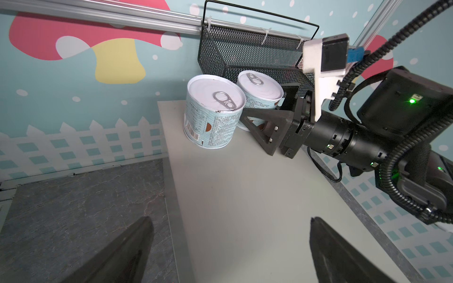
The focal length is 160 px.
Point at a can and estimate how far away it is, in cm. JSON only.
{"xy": [216, 98], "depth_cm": 19.0}
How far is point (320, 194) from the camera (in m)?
0.22
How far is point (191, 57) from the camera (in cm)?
43.1
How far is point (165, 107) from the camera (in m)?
0.25
